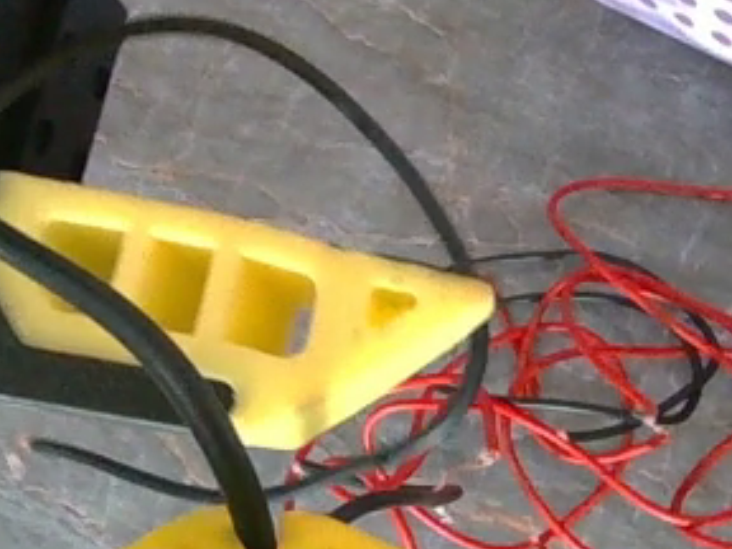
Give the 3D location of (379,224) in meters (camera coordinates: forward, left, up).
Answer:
(0.391, -0.005, 0.020)

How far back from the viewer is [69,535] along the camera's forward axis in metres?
0.38

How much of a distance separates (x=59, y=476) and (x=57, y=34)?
0.27 metres

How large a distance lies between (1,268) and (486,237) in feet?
0.91

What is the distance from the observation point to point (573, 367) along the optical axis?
0.36 m

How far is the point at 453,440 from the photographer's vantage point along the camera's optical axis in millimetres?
362

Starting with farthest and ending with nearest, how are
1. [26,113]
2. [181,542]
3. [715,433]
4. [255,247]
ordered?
[715,433] > [26,113] > [255,247] > [181,542]

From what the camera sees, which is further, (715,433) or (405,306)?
(715,433)

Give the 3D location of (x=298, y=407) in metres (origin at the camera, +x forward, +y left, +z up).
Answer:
(0.119, 0.008, -0.016)

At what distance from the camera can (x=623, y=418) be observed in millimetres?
351

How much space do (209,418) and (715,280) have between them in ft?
0.98

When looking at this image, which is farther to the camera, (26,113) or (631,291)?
(631,291)

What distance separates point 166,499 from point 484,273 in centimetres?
14.7

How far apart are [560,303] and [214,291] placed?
10.32 inches

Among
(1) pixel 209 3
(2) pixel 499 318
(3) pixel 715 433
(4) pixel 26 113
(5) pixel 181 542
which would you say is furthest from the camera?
(1) pixel 209 3

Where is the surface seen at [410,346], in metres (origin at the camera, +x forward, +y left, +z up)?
(0.124, -0.005, -0.009)

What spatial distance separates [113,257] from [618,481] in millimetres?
254

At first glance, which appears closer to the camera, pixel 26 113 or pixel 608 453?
pixel 26 113

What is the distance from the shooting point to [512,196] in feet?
1.26

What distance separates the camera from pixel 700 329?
1.158 ft

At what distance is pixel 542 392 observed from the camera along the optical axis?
0.36 metres

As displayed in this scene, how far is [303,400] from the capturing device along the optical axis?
0.389ft

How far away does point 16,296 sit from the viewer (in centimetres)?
11.6
